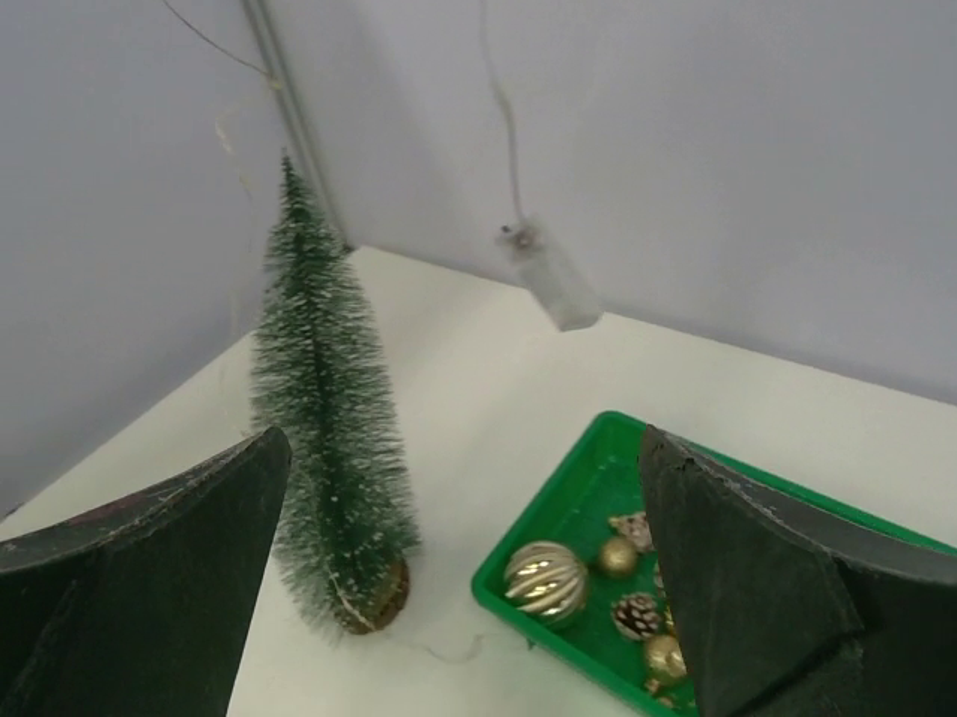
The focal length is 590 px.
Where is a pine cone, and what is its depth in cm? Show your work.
Position in the image: (636, 619)
Edge pixels: (615, 625), (657, 610)
Apparent size = √((657 - 615)² + (625 - 610)²) = 45 px
Physical size ≈ 3.8 cm
Distance = focal length · physical size / apparent size = 590 · 3.8 / 45 = 49.8 cm
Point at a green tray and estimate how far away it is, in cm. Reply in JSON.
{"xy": [592, 486], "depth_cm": 62.2}
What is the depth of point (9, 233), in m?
0.70
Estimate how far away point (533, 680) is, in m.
0.50
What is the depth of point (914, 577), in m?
0.06
